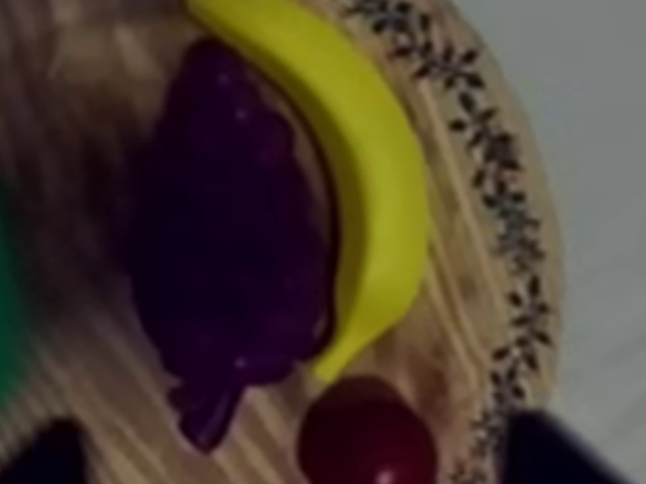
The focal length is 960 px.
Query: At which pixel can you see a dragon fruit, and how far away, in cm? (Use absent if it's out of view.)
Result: absent
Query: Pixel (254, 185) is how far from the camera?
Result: 29.7 cm.
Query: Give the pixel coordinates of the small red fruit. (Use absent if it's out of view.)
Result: (367, 455)
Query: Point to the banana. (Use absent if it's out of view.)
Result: (354, 158)
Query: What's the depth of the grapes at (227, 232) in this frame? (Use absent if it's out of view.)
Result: 29.3 cm.
